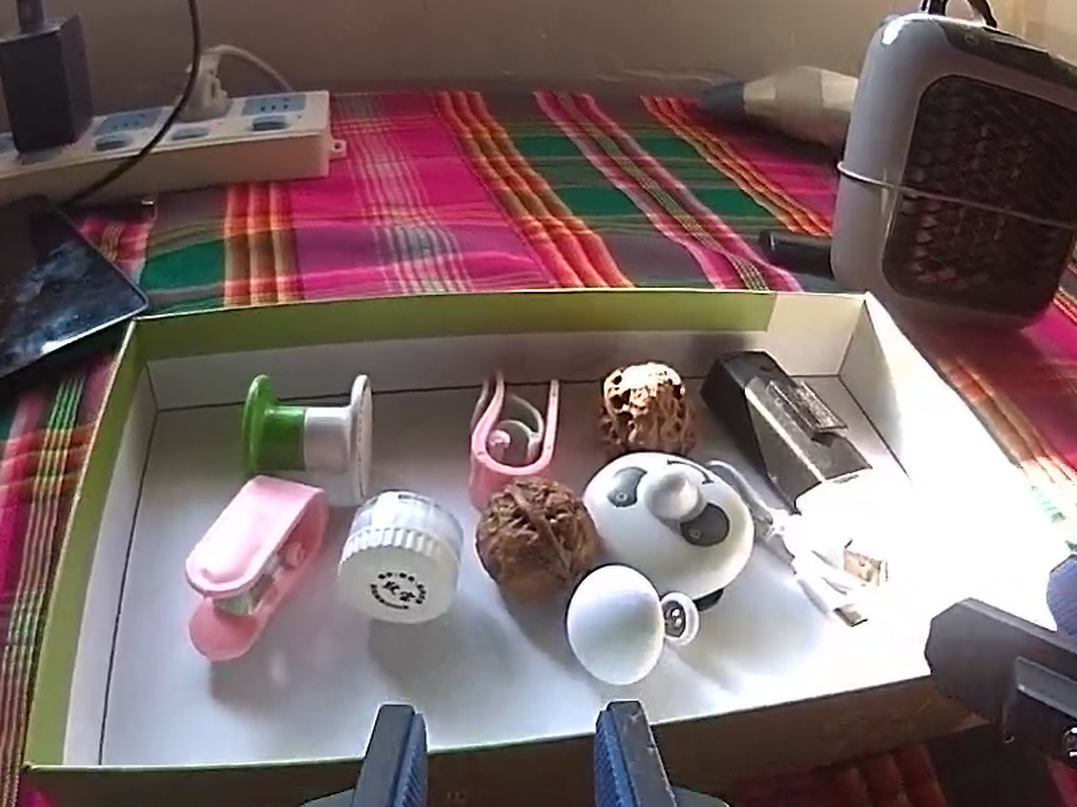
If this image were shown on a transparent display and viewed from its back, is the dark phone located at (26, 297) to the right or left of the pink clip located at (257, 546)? Right
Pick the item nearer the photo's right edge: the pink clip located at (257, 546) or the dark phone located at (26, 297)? The pink clip
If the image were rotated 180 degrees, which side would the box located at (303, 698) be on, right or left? Right
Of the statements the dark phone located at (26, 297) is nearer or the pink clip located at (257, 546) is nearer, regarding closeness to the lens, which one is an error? The dark phone is nearer
